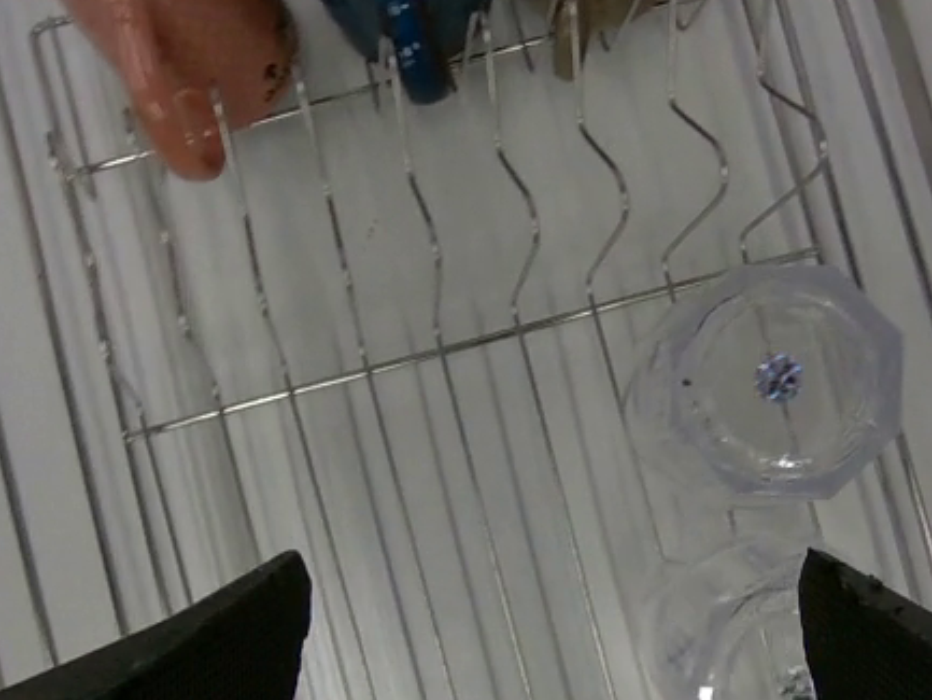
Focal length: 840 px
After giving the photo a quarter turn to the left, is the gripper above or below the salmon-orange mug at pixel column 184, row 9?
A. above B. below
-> A
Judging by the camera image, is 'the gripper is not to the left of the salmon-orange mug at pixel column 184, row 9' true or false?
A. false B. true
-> B
